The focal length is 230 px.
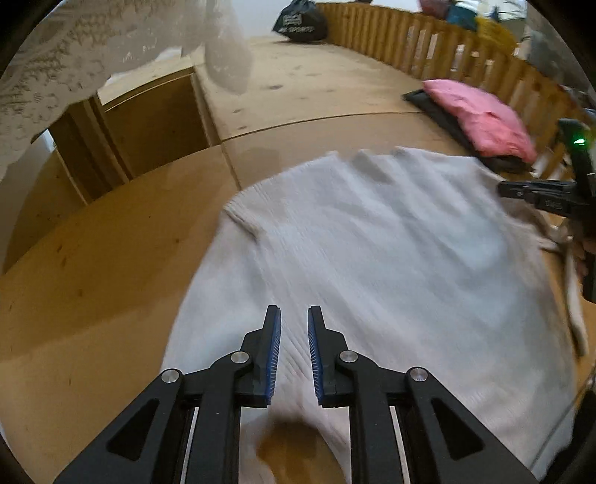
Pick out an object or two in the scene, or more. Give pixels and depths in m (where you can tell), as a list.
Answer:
- wooden table [92,261]
- white sweater [373,261]: 0.179 m

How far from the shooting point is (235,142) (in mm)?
256

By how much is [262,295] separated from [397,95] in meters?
0.502

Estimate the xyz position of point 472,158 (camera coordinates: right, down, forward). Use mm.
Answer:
(292, -155, 267)

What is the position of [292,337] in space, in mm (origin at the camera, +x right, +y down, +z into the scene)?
(-2, 58, 148)

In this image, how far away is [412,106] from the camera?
0.351 metres

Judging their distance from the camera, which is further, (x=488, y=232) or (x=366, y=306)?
(x=488, y=232)

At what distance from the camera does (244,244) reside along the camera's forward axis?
7.19 inches

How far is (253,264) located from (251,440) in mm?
132

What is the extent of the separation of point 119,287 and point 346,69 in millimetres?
674

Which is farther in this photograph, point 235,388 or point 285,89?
point 285,89

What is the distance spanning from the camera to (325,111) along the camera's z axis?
30.4cm

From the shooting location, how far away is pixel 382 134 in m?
0.277

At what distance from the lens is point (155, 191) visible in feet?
0.707

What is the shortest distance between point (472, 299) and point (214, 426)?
8.61 inches

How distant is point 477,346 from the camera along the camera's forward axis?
5.48 inches

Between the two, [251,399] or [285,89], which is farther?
[285,89]

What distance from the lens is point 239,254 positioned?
17.8 cm
